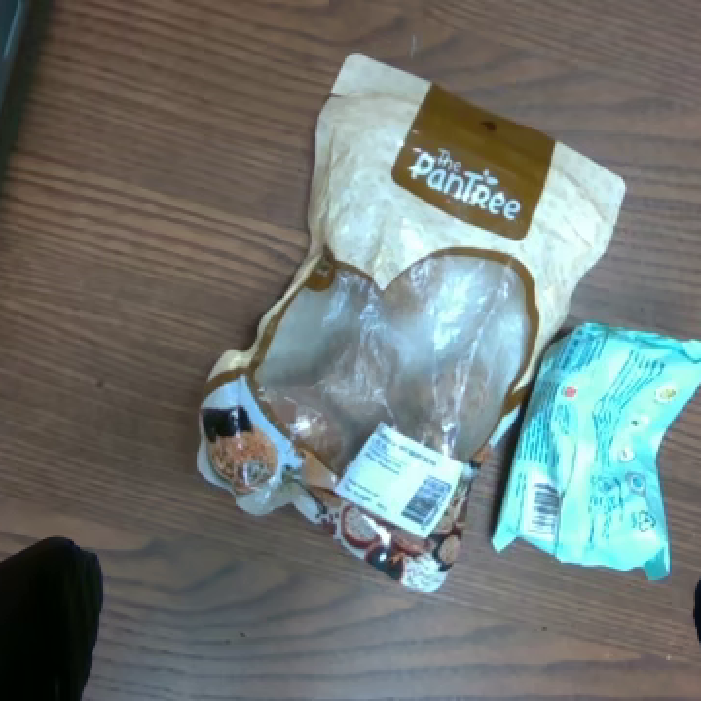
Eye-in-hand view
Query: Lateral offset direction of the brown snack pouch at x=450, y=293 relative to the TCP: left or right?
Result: right
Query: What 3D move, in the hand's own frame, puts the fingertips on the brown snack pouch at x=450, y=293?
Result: right: 26 millimetres, down: 30 millimetres, forward: 199 millimetres
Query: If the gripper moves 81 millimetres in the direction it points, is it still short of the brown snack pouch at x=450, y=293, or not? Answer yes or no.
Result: yes
